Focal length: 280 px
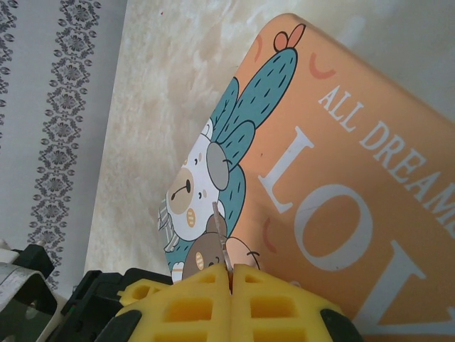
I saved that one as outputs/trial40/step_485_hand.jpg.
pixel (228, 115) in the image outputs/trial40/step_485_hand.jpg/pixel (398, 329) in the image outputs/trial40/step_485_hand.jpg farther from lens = pixel (228, 115) in the image outputs/trial40/step_485_hand.jpg
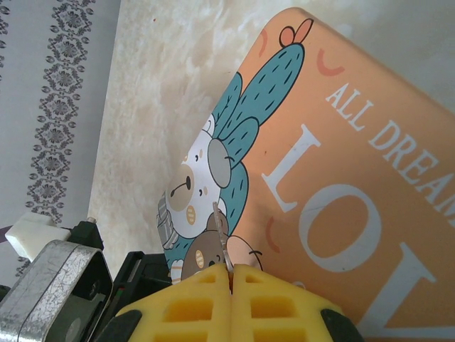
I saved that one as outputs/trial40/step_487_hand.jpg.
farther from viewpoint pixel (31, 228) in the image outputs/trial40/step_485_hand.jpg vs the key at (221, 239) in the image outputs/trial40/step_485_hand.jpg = pixel (31, 228) in the image outputs/trial40/step_485_hand.jpg
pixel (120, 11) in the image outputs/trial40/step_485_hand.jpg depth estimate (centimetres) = 60
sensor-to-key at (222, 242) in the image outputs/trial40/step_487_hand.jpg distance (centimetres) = 10
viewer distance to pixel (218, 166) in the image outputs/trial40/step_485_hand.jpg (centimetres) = 12
